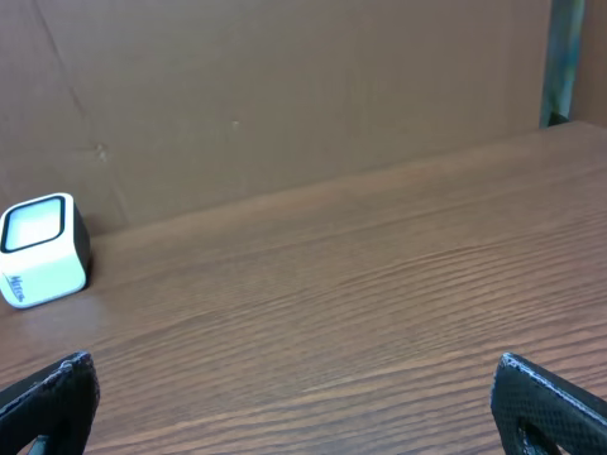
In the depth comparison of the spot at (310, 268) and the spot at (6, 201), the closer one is the spot at (310, 268).
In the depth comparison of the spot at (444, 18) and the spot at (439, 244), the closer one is the spot at (439, 244).
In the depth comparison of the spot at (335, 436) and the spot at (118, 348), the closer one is the spot at (335, 436).
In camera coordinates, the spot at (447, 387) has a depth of 28.5 centimetres.
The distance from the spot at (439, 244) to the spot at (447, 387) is 18.3 centimetres.
